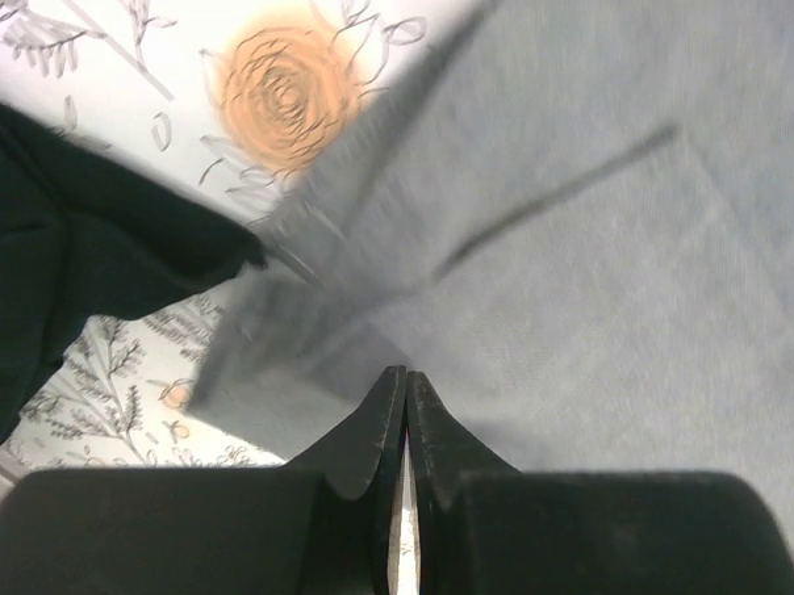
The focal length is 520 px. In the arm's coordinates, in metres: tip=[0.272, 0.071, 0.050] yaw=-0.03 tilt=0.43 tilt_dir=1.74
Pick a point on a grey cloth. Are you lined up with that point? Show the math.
Grey cloth: at (590, 263)
Spot straight below the gripper: (417, 323)
Gap right in the picture: about 0.056 m
Gap up in the picture: about 0.026 m
Picture right, in the arm's axes = (cos(yaw), sin(yaw)) = (cos(-0.03), sin(-0.03)) = (1.000, -0.030)
Picture up, in the arm's axes = (-sin(yaw), cos(yaw)) = (0.030, 1.000)
Move = gap right * picture right + gap up * picture up = 0.056 * (1.000, -0.030) + 0.026 * (0.030, 1.000) = (0.057, 0.024) m
Target = tip + move = (0.272, 0.071) + (0.057, 0.024) = (0.329, 0.095) m
Distance to move = sqrt(0.057^2 + 0.024^2) = 0.062 m
Lined up (within 0.02 m)? 0.062 >= 0.02, so no
